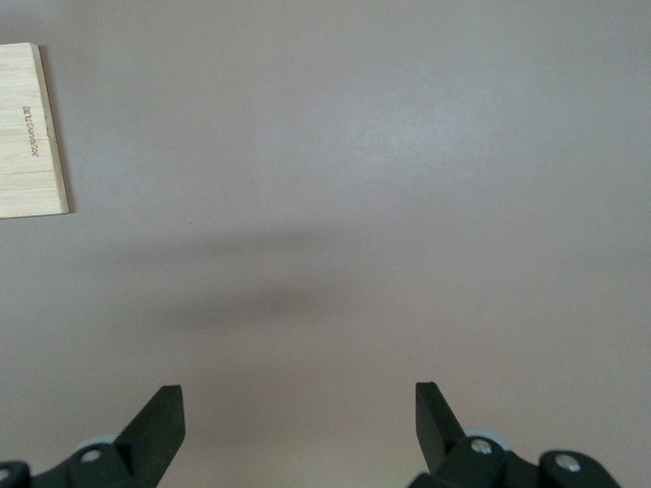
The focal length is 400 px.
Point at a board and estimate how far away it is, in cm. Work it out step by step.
Position in the image: (33, 188)
Opposite edges: (34, 45), (34, 215)
Size in pixels = 215 - 45 = 170 px
Real size ≈ 23.8 cm
Distance from the camera = focal length × real size / size in pixels = 400 × 23.8 / 170 = 56.0 cm
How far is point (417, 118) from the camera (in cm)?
55.0
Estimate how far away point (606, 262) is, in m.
0.574
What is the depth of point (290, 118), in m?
0.557
